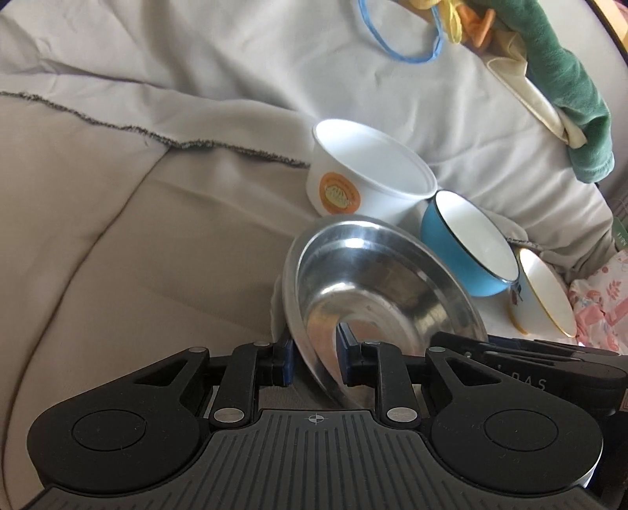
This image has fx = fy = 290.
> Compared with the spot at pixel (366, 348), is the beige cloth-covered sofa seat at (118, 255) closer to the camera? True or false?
False
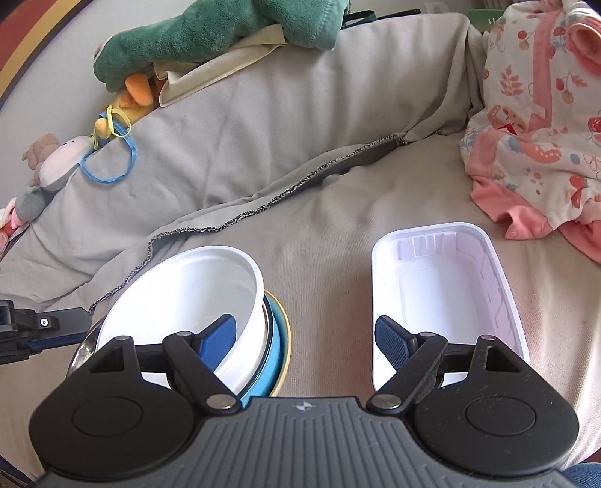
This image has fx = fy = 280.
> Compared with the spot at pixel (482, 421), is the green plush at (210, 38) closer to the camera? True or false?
False
